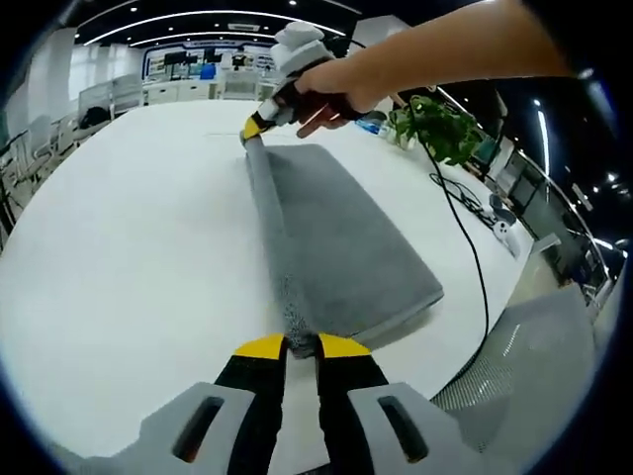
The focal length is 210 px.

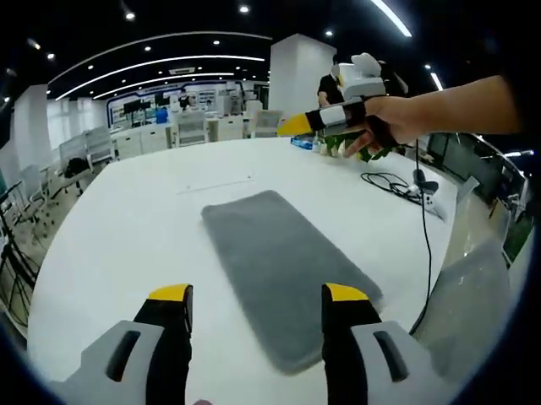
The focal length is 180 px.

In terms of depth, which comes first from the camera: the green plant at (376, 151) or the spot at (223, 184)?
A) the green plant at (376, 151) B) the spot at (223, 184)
A

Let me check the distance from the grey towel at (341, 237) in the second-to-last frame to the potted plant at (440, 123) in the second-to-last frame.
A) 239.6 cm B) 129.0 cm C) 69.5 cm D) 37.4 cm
C

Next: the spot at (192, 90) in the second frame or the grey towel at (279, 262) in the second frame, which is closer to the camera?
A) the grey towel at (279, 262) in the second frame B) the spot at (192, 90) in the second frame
A

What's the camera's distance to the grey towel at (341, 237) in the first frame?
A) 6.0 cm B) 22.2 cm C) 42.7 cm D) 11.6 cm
B

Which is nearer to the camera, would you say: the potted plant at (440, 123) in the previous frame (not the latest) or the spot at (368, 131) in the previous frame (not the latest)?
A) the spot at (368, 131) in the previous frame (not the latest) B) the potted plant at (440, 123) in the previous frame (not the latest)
B

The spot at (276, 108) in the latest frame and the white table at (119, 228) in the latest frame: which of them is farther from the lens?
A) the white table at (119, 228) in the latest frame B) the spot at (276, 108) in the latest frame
B

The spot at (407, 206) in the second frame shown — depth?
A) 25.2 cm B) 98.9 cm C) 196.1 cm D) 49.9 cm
D

